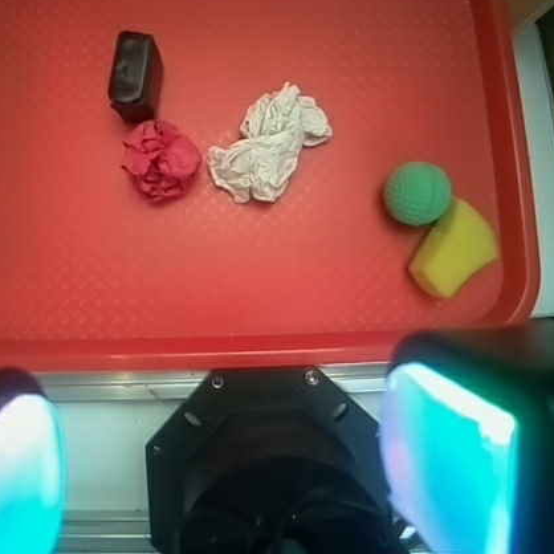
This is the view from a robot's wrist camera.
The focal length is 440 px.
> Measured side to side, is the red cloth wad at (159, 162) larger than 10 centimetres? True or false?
false
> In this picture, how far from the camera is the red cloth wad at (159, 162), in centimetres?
28.3 centimetres
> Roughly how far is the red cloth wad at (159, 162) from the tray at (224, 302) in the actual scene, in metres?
0.102 metres
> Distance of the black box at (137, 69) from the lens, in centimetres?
27.4 centimetres
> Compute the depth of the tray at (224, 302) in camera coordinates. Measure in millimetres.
295 millimetres
